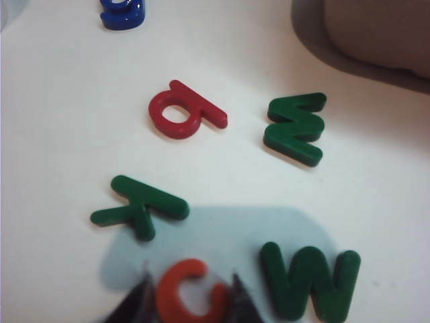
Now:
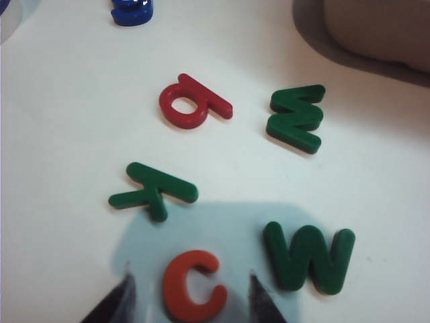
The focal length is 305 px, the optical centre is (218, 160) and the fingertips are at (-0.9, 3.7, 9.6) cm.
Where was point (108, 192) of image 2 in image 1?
[90, 208]
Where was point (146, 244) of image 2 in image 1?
[132, 265]
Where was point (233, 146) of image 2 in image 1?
[228, 158]
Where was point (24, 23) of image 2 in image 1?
[10, 25]
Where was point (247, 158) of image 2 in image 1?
[243, 171]
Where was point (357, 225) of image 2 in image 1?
[361, 246]
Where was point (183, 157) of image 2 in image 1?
[173, 170]
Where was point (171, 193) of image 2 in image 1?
[159, 209]
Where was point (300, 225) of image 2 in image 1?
[300, 247]
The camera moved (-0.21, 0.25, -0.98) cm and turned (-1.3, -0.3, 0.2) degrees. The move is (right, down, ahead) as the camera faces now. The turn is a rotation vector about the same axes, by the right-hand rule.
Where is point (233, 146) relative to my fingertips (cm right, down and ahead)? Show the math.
Same point in image 1: (228, 158)
Lens distortion: small
With the camera's turn undone = (228, 158) rotated by (1.3, 0.3, -0.2) degrees = (230, 151)
Parallax in y = 151 - 146 = 5 px, too small to triangulate
Estimated depth ≈ 13.5 cm
Right of the camera = (x - centre x) × depth / focal length = (233 - 218) × 13.5 / 305 = 0.7 cm
Down from the camera = (y - centre y) × depth / focal length = (146 - 160) × 13.5 / 305 = -0.6 cm
Offset = (right, down, depth) - fingertips = (0.7, -0.6, 13.5) - (-0.9, 3.7, 9.6) = (1.6, -4.3, 3.9) cm
If I closed now, would that point be between the fingertips? no
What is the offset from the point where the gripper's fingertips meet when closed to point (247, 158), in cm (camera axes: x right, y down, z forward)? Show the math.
Same point in image 1: (243, 171)
Lens distortion: small
With the camera's turn undone = (243, 171) rotated by (1.3, 0.3, -0.2) degrees = (245, 164)
Parallax in y = 164 - 158 = 6 px, too small to triangulate
Estimated depth ≈ 13.3 cm
Right of the camera = (x - centre x) × depth / focal length = (247 - 218) × 13.3 / 305 = 1.3 cm
Down from the camera = (y - centre y) × depth / focal length = (158 - 160) × 13.3 / 305 = -0.1 cm
Offset = (right, down, depth) - fingertips = (1.3, -0.1, 13.3) - (-0.9, 3.7, 9.6) = (2.2, -3.8, 3.7) cm
If I closed now, would that point be between the fingertips? no
